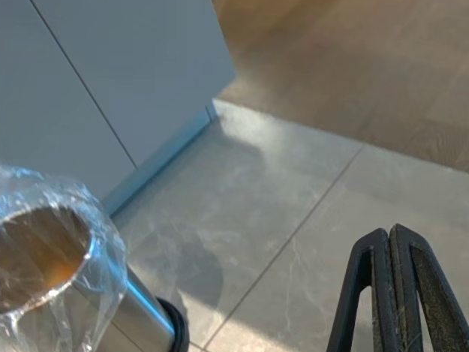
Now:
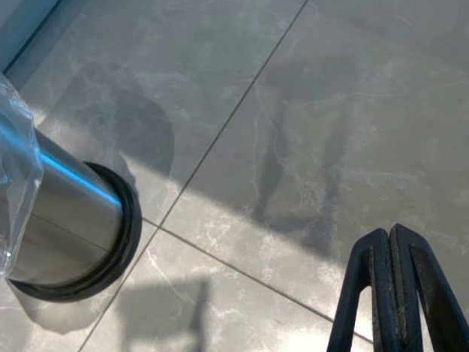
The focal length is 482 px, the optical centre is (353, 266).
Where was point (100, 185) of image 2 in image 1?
[160, 312]
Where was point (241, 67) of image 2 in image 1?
[282, 227]
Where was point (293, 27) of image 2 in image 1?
[325, 199]
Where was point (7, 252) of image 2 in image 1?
[88, 346]
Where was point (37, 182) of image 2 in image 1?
[120, 295]
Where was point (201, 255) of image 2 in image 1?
out of view
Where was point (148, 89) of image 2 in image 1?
[208, 242]
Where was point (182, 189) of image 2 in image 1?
[226, 319]
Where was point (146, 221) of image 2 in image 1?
[193, 344]
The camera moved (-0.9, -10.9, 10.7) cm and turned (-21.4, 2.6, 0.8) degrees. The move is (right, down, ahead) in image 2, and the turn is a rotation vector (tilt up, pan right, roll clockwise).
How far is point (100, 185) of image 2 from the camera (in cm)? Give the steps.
In image 1: (160, 312)
Lens distortion: small
With the camera's turn undone = (160, 312) rotated by (21.4, -2.6, -0.8) degrees = (126, 130)
Parallax in y = 130 − 185 = -55 px
Pixels from centre = 130 − 266 = -136 px
Depth = (focal length × move down − pixels from centre × move ahead) ÷ parallax = (482 × (-10.9) − (-136) × 10.7) ÷ (-55) = (-5253.8 − (-1455.2)) ÷ (-55) = -3798.6 ÷ (-55) = 69.1 cm
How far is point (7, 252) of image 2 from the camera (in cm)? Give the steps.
In image 1: (88, 346)
Lens distortion: too large to triangulate
Depth ≈ 51.9 cm
